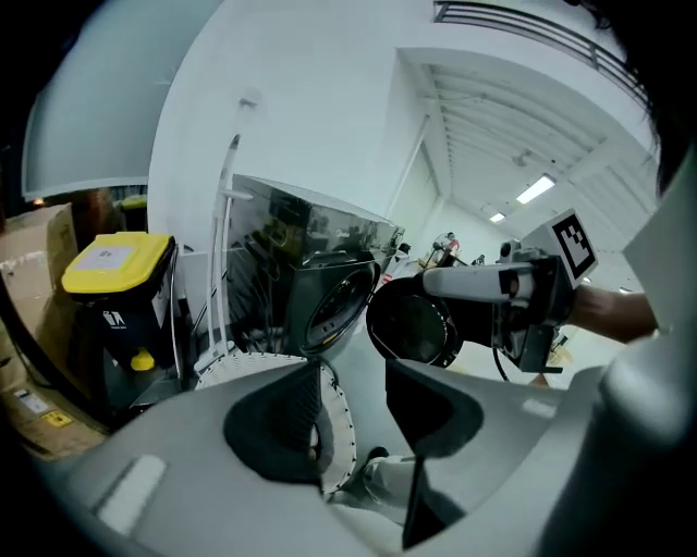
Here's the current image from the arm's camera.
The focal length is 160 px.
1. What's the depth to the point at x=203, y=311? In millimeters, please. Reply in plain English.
The range from the camera to the point at x=203, y=311 is 639 millimeters.
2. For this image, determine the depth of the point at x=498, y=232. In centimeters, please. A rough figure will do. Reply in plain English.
Looking through the camera, the point at x=498, y=232 is about 415 centimeters away.
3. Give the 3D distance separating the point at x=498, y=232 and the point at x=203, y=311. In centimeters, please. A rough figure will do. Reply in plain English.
A string stretched from the point at x=498, y=232 to the point at x=203, y=311 would measure 678 centimeters.
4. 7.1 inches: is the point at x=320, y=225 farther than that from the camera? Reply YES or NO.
YES
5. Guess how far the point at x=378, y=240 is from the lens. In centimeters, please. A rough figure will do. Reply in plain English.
Looking through the camera, the point at x=378, y=240 is about 53 centimeters away.
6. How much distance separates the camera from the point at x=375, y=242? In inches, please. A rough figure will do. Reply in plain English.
From the lens, the point at x=375, y=242 is about 20 inches away.
